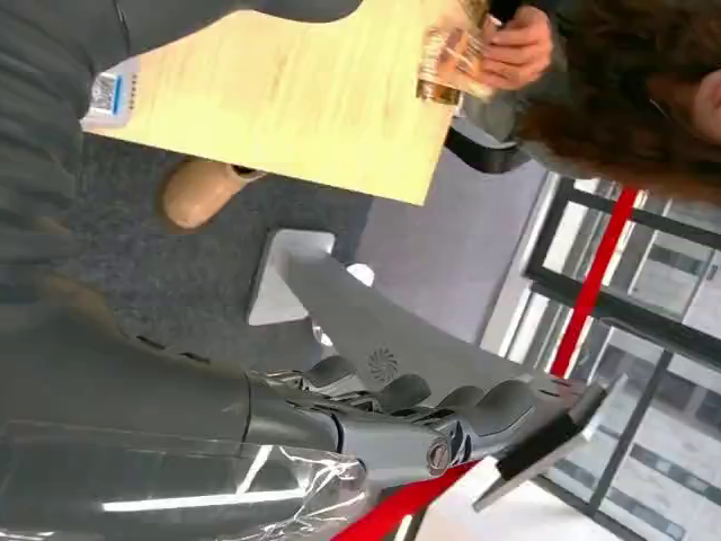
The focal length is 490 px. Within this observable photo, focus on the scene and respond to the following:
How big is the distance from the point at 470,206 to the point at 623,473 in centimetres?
237.4

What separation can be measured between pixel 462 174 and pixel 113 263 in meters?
1.693

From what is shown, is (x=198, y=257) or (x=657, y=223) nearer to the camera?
(x=198, y=257)

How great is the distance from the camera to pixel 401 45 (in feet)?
1.738

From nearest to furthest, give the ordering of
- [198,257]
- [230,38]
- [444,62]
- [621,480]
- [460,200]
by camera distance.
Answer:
[230,38] → [444,62] → [198,257] → [460,200] → [621,480]

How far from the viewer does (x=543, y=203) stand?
3441 mm

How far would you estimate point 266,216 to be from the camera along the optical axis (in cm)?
153.7

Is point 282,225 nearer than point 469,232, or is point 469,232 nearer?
point 282,225

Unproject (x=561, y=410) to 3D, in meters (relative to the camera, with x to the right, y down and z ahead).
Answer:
(0.449, 0.313, 1.047)

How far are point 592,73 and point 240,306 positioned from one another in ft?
4.008

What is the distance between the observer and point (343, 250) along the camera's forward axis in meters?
1.914

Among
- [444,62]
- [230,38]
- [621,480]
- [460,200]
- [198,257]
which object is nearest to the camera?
[230,38]

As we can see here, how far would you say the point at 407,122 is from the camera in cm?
58.9

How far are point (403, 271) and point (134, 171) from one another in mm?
1399

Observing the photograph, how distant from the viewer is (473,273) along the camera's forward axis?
9.765 ft

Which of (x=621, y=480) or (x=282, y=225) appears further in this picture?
(x=621, y=480)

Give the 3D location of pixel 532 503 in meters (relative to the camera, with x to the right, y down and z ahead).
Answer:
(1.234, 1.672, 3.375)

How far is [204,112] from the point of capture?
1.273 feet

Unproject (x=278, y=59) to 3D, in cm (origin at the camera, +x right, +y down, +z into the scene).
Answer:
(-6.8, -17.9, 41.9)

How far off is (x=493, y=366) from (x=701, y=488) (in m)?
2.910

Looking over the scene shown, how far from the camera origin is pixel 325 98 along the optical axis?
47.6cm

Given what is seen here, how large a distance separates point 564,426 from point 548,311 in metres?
2.987

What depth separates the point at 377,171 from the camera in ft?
1.914
